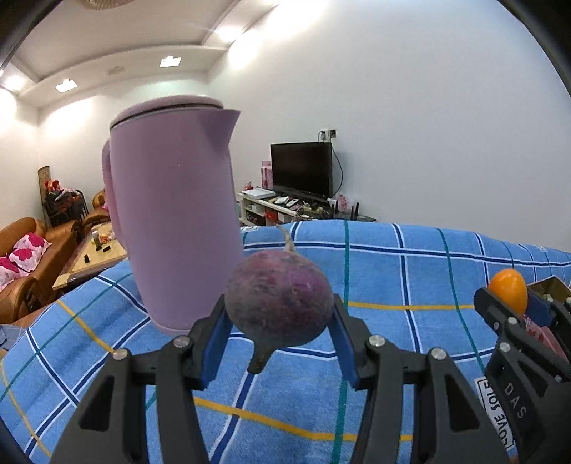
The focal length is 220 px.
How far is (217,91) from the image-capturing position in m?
3.074

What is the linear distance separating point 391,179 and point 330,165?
0.481 metres

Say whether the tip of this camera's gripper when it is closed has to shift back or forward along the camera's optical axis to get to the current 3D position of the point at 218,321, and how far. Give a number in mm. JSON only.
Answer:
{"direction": "back", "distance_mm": 40}

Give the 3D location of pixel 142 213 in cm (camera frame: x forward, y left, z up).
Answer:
(15.6, 11.4, 2.6)

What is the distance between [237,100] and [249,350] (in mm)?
3326

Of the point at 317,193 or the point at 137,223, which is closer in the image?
the point at 137,223

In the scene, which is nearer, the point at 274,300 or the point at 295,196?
the point at 274,300

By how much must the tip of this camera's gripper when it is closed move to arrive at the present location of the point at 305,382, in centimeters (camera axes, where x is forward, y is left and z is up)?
(2.2, -2.2, -7.8)

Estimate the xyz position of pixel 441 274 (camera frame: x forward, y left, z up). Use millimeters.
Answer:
(237, -221, -41)

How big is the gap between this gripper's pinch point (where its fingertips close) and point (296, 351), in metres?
0.087

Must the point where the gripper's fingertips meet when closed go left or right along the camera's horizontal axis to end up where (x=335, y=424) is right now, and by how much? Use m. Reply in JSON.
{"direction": "right", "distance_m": 0.041}

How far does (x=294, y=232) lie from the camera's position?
0.316 metres

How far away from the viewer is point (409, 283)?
242 mm

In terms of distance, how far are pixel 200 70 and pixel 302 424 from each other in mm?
4970

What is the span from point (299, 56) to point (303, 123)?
0.734 metres

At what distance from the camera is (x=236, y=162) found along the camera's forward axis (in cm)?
312.3

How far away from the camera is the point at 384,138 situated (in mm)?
1239

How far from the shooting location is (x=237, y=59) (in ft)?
7.601

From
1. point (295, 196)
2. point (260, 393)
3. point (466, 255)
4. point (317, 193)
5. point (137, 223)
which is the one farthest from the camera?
point (295, 196)

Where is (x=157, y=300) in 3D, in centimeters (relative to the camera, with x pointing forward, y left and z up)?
(19.0, 12.2, -5.6)

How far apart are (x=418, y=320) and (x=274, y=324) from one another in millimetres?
210

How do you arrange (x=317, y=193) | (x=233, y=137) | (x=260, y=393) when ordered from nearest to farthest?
(x=260, y=393) → (x=317, y=193) → (x=233, y=137)

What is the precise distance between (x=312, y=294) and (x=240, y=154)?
321.9cm

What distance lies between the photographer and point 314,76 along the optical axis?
4.901ft

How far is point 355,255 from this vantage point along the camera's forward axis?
0.275m

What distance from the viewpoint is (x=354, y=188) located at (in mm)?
1592

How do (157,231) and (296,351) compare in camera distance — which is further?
(296,351)
